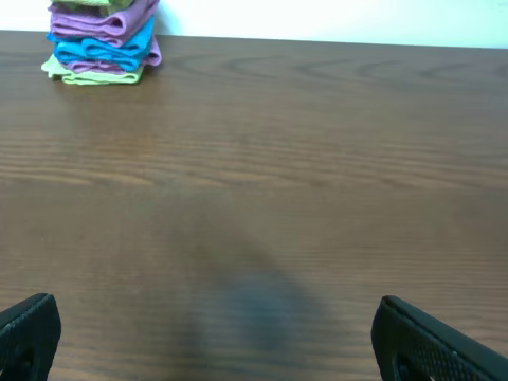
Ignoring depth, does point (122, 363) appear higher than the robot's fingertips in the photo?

No.

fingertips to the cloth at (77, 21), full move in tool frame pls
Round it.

It needs 16cm left, 7cm up and 37cm forward.

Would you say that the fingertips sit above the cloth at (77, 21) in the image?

No.

